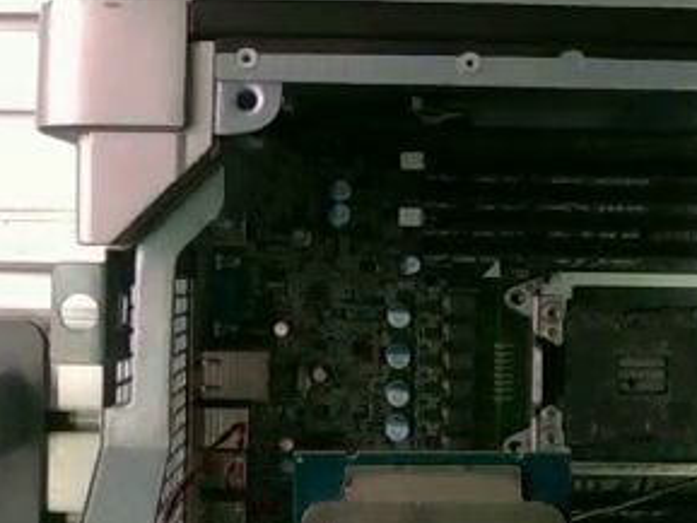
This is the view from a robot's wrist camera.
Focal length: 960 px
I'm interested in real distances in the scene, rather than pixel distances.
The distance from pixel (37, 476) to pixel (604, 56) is 27.8 cm.
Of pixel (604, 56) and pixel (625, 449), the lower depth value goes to pixel (604, 56).
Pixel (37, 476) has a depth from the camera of 38.1 cm.
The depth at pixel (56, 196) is 38.4 cm.
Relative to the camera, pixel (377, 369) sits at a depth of 36.1 cm.
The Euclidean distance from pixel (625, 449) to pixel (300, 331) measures 12.9 cm.
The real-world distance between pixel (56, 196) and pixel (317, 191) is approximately 10.7 cm.
